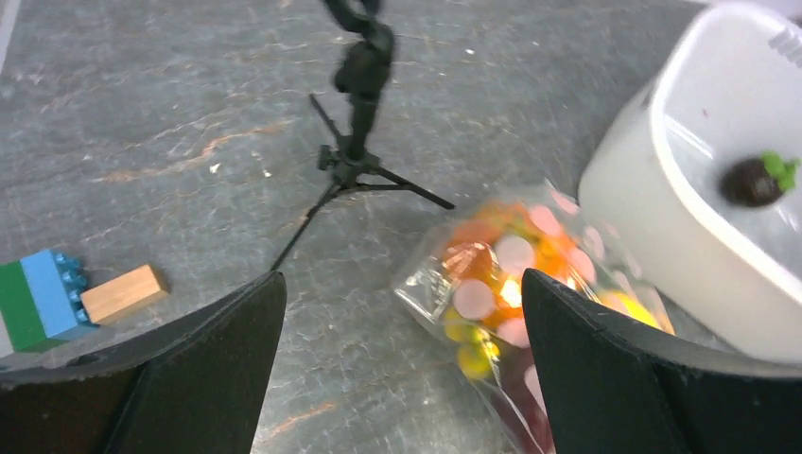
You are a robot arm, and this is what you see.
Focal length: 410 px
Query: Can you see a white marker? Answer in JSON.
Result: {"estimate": false}
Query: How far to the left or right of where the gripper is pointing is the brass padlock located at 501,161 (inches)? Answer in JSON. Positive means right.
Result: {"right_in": null}
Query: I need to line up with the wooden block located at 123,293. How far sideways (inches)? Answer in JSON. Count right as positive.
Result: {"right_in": -8.5}
